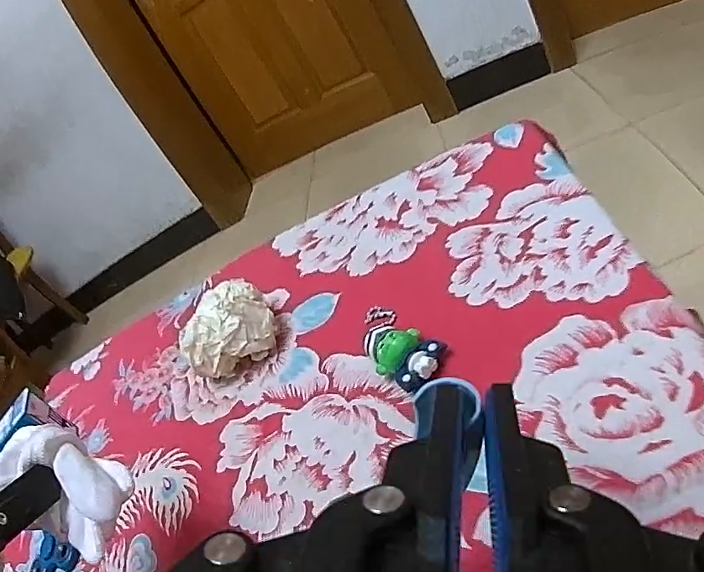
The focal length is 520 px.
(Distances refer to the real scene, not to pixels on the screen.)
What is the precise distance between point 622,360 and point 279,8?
5.933 feet

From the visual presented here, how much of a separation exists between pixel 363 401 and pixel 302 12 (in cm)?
172.8

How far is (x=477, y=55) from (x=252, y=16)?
0.824m

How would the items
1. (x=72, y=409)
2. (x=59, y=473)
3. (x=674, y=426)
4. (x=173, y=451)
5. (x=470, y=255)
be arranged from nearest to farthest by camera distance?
(x=674, y=426) < (x=59, y=473) < (x=470, y=255) < (x=173, y=451) < (x=72, y=409)

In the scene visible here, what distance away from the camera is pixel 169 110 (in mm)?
1739

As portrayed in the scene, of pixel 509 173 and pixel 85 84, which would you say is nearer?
pixel 509 173

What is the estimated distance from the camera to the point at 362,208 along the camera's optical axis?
398 millimetres

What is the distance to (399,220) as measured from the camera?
0.362 m

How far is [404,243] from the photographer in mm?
340

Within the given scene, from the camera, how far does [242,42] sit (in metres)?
1.742

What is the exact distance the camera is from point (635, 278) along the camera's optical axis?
0.727 ft

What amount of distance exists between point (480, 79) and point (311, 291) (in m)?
1.471

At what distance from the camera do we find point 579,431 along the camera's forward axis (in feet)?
0.620

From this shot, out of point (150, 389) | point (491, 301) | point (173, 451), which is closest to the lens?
point (491, 301)

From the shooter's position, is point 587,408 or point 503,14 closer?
point 587,408

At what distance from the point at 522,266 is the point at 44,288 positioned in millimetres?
2282

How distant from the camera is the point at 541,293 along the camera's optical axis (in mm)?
249

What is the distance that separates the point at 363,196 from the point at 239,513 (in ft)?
0.846

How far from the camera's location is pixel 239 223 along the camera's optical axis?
1935mm

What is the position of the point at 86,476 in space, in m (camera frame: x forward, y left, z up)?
(0.192, 0.119, -0.080)

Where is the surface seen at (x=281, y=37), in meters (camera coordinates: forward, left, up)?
(1.719, 0.292, 0.888)

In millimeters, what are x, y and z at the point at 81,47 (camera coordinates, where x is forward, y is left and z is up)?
(1468, 981, 781)
